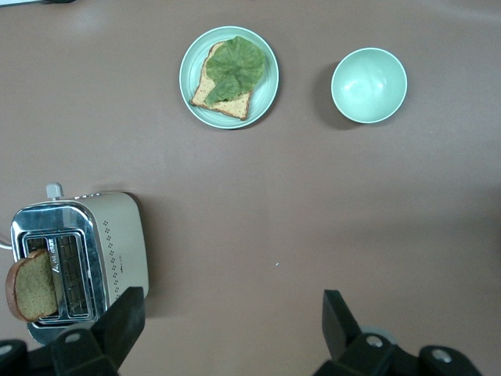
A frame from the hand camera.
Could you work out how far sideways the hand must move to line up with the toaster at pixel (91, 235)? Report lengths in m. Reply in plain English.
Around 0.25 metres left.
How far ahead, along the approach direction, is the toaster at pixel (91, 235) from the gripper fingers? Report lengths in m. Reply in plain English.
Estimated 0.32 metres.
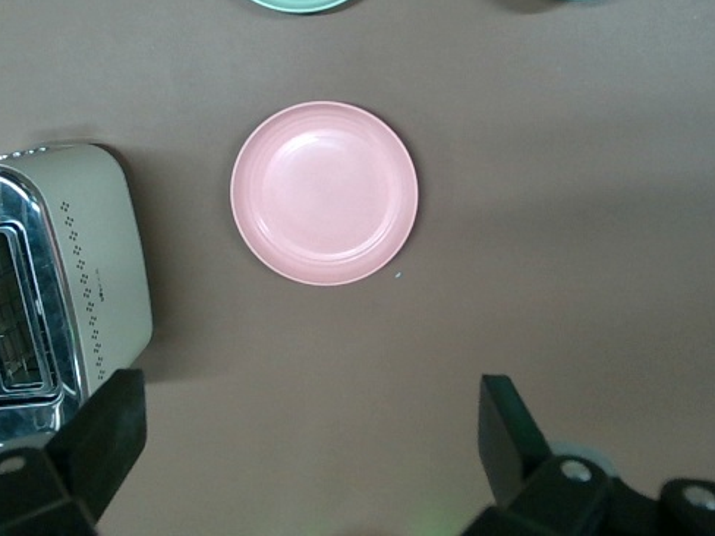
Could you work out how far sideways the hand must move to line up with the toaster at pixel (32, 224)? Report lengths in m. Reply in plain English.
Around 0.25 metres left.
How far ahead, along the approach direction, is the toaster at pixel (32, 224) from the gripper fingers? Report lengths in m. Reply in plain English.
Estimated 0.29 metres.
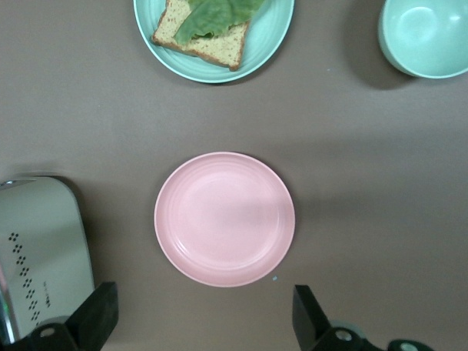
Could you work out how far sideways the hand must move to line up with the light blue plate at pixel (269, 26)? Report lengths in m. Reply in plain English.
Around 0.07 metres right.
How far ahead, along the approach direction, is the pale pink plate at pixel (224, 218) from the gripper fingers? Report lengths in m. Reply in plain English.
Estimated 0.28 metres.
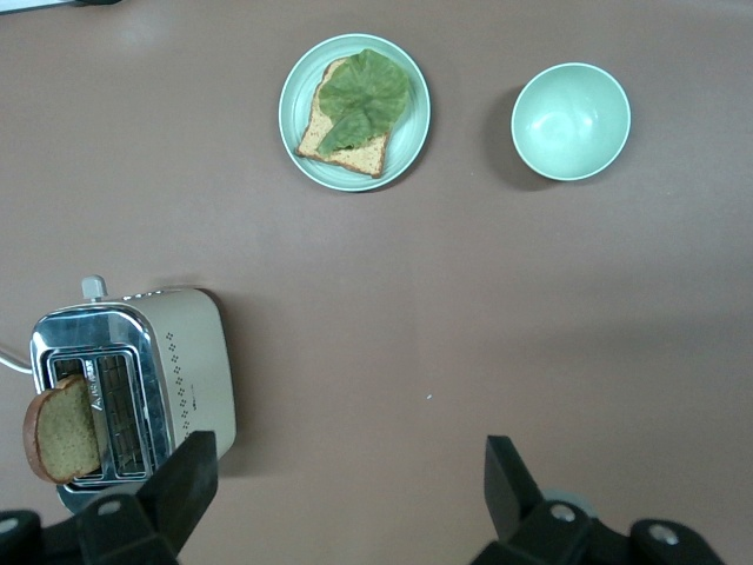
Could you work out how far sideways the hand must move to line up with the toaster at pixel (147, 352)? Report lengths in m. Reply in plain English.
Around 0.24 metres left.
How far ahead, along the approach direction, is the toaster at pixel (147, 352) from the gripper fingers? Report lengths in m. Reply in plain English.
Estimated 0.32 metres.
